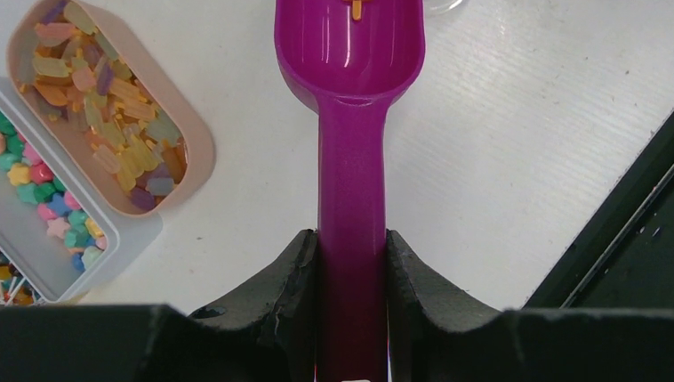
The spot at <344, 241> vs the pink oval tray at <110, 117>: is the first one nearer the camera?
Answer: Yes.
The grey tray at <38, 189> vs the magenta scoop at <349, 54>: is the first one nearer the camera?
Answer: No.
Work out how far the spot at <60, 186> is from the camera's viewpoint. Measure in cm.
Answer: 37.9cm.
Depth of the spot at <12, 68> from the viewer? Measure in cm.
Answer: 33.9cm.
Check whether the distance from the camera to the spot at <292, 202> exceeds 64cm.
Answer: No.
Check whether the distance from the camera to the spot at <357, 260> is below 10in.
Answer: Yes.
